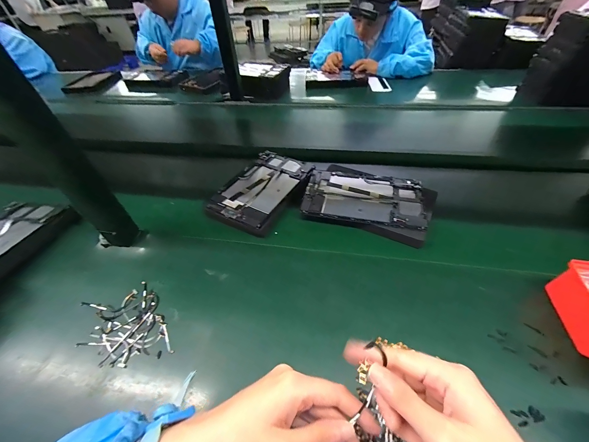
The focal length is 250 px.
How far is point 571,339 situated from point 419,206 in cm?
27.6

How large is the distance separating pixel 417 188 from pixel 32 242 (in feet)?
2.571

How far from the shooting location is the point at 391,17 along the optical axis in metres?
1.018

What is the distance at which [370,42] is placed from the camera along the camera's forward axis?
108.4 cm

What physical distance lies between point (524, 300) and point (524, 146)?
83.8 centimetres

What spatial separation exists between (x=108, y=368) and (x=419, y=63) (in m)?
1.277

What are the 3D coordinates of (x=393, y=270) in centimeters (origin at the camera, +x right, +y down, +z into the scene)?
(19.4, 9.7, 49.1)

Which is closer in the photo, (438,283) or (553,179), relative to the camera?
(438,283)

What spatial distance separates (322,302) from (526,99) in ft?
3.175

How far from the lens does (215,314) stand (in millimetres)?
492

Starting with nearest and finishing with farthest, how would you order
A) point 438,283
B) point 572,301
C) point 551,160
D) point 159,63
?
1. point 572,301
2. point 438,283
3. point 551,160
4. point 159,63

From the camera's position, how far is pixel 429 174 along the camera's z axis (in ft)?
2.122

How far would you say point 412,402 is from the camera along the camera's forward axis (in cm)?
16.1

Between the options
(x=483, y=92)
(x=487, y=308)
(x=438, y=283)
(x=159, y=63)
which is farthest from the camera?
(x=159, y=63)

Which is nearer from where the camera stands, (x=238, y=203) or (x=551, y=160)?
(x=238, y=203)

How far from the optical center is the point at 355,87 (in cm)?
106.5

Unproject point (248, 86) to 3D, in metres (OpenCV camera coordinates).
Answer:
(-0.178, -0.518, 0.960)

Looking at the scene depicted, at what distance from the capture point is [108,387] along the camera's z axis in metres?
0.324

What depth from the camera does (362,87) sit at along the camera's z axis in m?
1.064

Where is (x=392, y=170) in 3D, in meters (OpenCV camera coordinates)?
(0.260, -0.135, 0.665)

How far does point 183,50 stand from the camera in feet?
4.173

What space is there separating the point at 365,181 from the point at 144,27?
1559mm
